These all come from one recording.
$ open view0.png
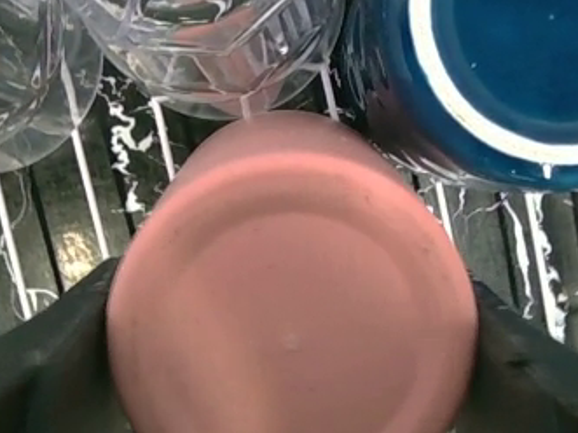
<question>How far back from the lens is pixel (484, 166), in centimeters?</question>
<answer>15.1</answer>
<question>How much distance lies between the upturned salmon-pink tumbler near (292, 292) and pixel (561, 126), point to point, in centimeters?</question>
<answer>8.0</answer>
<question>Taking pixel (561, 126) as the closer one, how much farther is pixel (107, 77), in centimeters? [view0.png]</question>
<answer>10.3</answer>
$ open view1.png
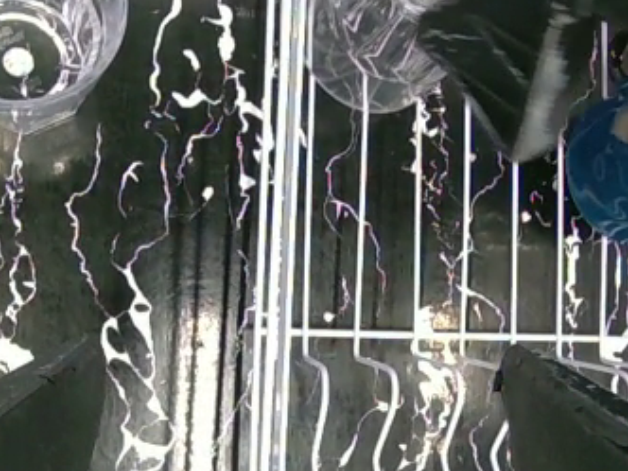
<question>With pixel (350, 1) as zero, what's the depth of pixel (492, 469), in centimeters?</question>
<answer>8.4</answer>
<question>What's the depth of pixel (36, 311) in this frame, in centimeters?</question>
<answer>34.1</answer>
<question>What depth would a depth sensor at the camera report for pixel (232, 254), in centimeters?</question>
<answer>37.4</answer>
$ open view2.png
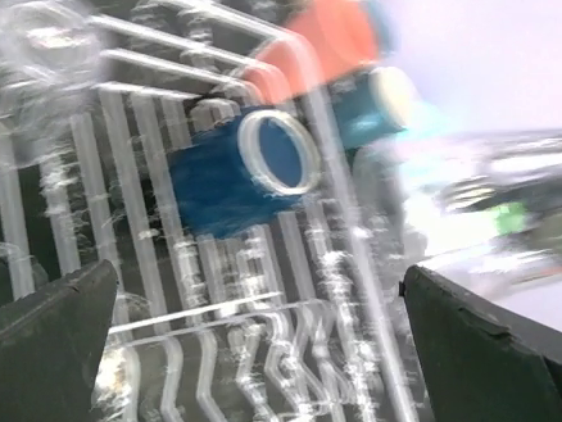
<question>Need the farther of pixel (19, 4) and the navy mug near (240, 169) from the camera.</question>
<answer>navy mug near (240, 169)</answer>
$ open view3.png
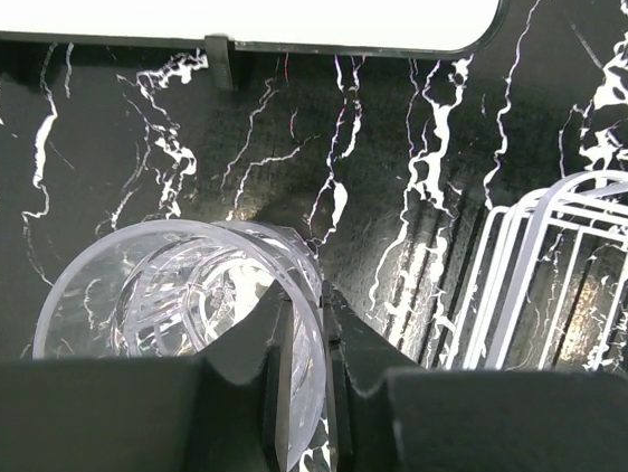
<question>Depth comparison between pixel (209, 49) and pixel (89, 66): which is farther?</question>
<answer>pixel (89, 66)</answer>
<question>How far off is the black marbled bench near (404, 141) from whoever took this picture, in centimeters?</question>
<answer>26.6</answer>
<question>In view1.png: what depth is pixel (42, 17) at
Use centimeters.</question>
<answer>35.0</answer>
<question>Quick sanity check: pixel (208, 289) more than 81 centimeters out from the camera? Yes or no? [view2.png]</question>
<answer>No.</answer>
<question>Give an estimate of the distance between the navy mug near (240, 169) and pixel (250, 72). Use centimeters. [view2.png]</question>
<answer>24.3</answer>
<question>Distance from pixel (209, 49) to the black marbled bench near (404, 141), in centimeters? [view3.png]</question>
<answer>12.4</answer>
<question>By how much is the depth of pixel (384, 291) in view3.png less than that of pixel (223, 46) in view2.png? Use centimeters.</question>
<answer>28.1</answer>
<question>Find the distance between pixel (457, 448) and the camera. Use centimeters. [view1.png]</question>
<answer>40.8</answer>
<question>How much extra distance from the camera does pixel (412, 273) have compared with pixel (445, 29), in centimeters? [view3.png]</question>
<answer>5.1</answer>
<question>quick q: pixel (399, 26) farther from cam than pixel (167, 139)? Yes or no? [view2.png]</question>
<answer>Yes.</answer>
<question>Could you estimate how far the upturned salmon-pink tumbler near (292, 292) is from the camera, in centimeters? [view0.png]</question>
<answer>10.6</answer>
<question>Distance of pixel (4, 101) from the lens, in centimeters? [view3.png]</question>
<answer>28.3</answer>
